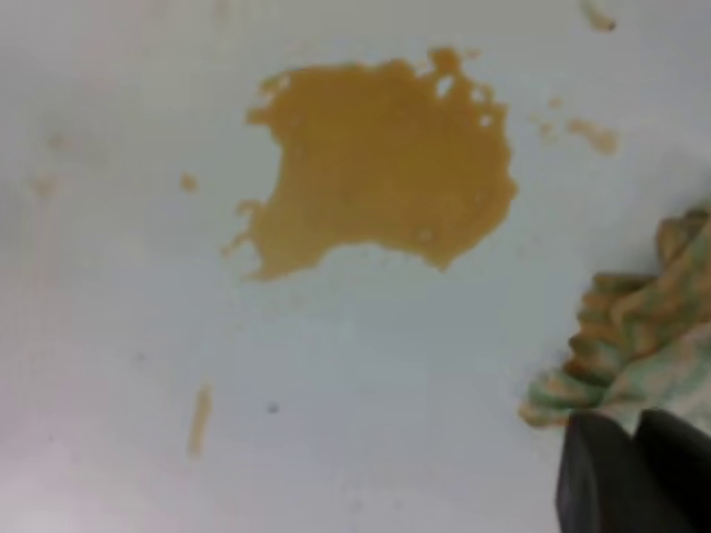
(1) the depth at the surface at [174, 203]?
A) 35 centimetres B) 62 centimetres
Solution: A
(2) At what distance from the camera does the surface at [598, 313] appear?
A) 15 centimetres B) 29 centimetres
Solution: B
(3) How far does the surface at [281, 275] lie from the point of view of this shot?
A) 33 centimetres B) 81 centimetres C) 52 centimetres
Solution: A
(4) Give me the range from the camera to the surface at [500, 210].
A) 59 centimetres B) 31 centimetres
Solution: B
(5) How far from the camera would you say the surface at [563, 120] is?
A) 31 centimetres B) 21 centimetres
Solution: A
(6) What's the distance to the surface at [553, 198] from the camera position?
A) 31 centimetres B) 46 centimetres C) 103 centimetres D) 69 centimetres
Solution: A
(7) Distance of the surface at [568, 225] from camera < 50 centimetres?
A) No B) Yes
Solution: B
